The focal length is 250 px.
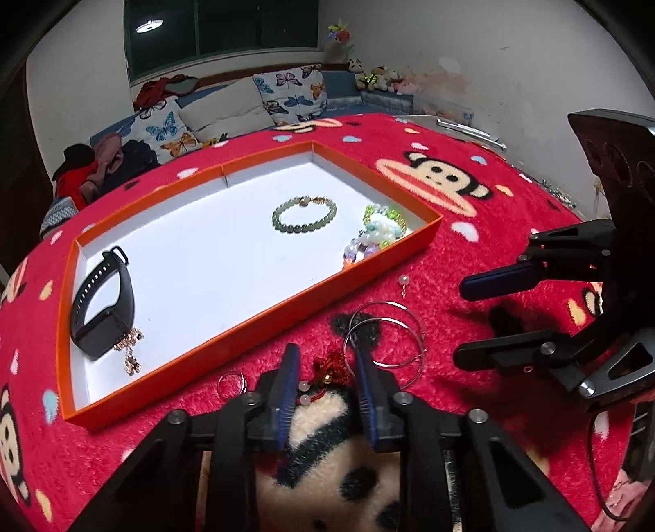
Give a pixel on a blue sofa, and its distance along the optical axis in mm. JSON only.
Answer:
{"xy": [339, 86], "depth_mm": 1702}

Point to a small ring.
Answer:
[231,382]

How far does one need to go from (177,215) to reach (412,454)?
26.3cm

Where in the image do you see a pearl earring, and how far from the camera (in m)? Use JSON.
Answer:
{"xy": [404, 280], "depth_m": 0.174}

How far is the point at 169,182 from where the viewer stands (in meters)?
0.272

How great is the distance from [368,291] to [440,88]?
2.168 metres

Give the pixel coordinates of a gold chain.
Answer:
(130, 348)

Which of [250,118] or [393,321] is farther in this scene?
[250,118]

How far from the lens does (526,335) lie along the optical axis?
0.088 metres

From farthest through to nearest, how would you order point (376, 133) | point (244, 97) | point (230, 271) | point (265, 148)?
point (244, 97)
point (376, 133)
point (265, 148)
point (230, 271)

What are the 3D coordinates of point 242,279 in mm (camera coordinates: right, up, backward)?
(-60, 4, -169)

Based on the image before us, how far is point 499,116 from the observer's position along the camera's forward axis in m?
1.198

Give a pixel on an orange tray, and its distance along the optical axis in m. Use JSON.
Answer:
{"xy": [254, 323], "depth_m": 0.118}

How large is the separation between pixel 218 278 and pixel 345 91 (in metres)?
2.348

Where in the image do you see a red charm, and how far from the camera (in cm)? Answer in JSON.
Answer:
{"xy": [327, 368], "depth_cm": 12.1}

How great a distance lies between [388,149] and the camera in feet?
1.115

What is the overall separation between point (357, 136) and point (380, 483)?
1.471ft

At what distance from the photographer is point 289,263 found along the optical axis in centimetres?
18.0

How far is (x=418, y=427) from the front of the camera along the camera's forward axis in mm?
64

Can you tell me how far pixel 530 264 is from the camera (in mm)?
118

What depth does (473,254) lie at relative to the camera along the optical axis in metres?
0.202

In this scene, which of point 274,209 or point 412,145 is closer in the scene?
point 274,209

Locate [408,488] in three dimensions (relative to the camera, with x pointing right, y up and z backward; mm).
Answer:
(20, -52, -46)
